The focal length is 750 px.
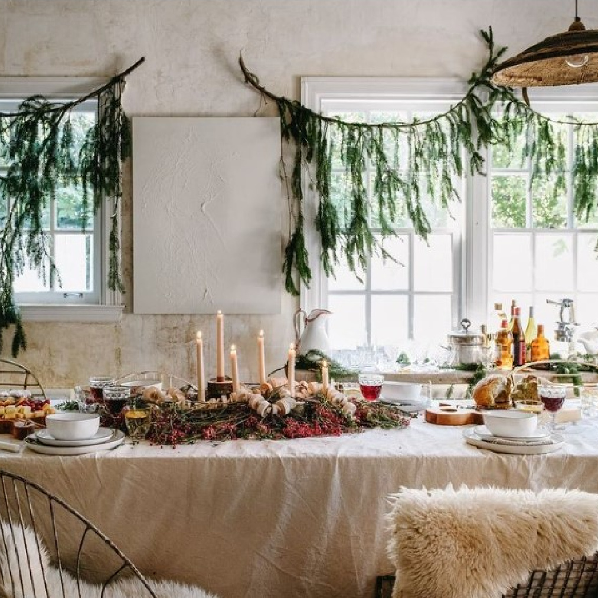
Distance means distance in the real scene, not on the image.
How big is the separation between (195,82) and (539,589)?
11.3 ft

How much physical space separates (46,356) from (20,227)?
2.40ft

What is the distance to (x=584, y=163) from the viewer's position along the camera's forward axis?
4.22 meters

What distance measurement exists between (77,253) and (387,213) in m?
1.80

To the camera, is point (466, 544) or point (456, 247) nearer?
point (466, 544)

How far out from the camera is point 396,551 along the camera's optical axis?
1.42 metres

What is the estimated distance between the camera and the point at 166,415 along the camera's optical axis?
7.39 feet

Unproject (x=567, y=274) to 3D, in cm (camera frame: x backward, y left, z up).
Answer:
(-439, -157, 15)

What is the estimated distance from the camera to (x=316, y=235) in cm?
421

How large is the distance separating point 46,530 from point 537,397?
1.59m

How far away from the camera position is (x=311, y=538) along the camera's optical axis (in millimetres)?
2016

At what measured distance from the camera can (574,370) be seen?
12.3 feet

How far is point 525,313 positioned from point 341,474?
264 cm

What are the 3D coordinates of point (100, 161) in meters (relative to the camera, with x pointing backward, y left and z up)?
(-4.14, 1.10, 0.76)

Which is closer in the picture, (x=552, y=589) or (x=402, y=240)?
(x=552, y=589)

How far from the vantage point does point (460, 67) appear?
13.7 ft

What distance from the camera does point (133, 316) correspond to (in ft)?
13.8

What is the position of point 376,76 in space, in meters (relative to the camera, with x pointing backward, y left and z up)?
(-4.18, -0.43, 1.24)

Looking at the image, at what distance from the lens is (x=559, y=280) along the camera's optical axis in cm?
439

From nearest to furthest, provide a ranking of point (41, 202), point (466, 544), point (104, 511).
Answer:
point (466, 544), point (104, 511), point (41, 202)

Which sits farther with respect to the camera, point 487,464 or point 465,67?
point 465,67

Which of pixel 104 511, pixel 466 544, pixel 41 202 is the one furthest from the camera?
pixel 41 202

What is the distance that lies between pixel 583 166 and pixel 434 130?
2.84 ft
